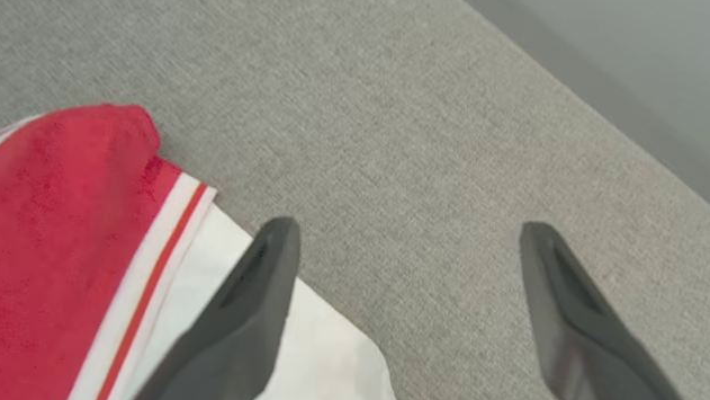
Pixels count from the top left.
From where the camera is, is the spot at pixel x=432, y=47 the more distant one compared to the spot at pixel x=5, y=150?
Answer:
Yes
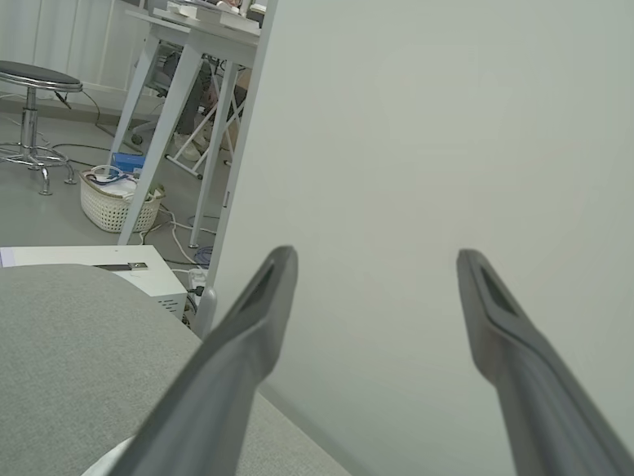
From where the camera is, is the spot at pixel x=392, y=60 the more distant one compared to the spot at pixel x=341, y=300?
Answer:
No
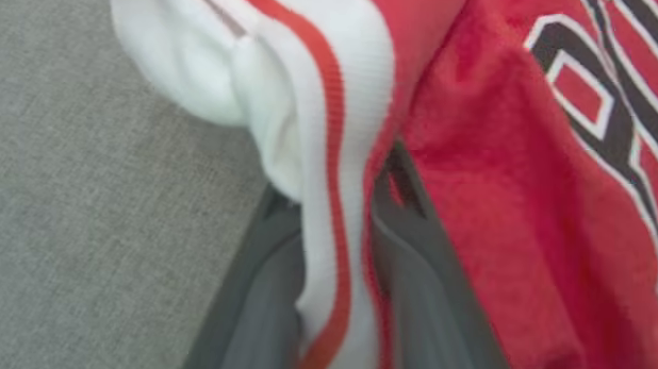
From where the camera is, is the spot at pixel x=167, y=264 the more distant one compared to the spot at pixel x=598, y=20?
Answer:
Yes
